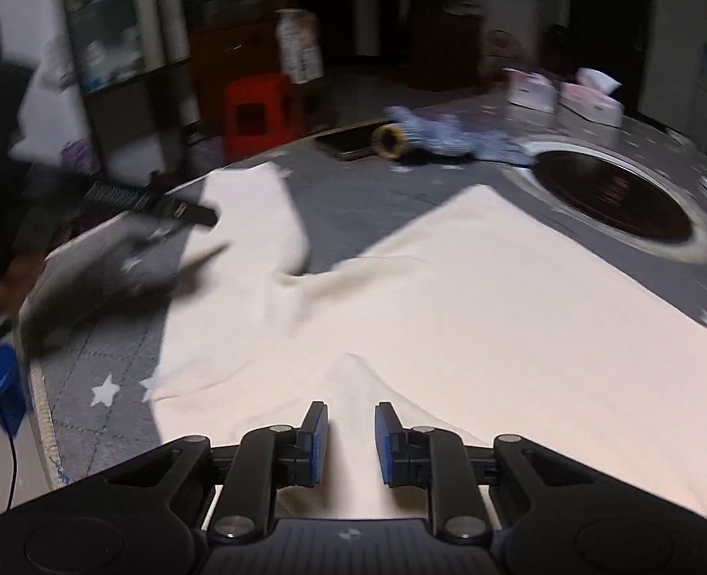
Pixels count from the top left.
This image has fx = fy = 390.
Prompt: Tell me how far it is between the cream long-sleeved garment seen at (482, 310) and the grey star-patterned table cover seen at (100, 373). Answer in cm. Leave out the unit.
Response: 24.4

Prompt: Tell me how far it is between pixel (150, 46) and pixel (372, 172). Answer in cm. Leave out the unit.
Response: 149.4

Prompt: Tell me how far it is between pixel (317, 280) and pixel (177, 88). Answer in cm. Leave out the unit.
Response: 181.9

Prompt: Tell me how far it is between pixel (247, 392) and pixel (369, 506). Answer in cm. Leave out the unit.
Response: 8.7

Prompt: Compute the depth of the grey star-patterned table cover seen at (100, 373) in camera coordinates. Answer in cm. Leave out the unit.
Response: 20.8

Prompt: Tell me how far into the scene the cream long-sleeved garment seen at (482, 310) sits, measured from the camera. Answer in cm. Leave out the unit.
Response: 23.4

